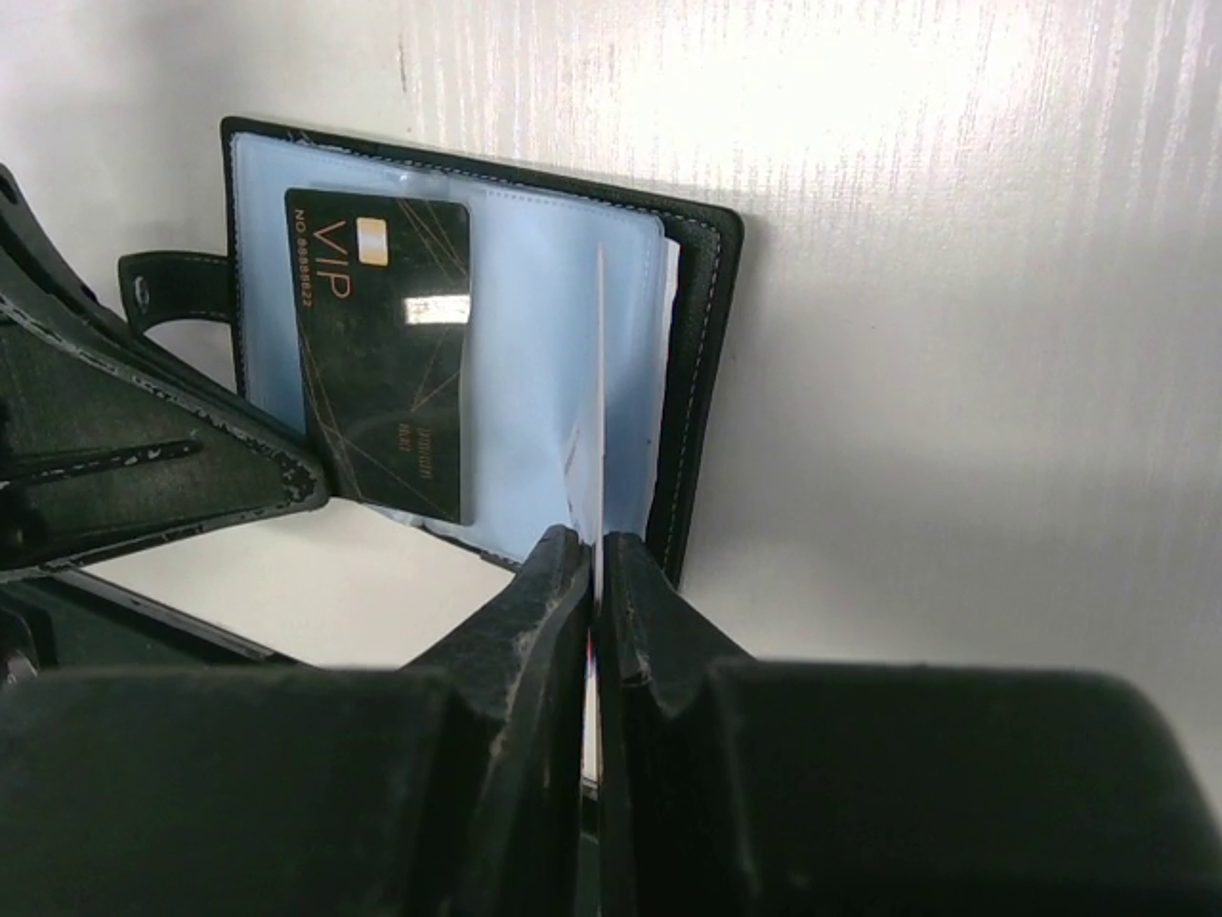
Give me the longest visible dimension of the black card @ (379, 262). [cm]
8.4
Depth reading at the black card @ (379, 262)? [cm]
19.0
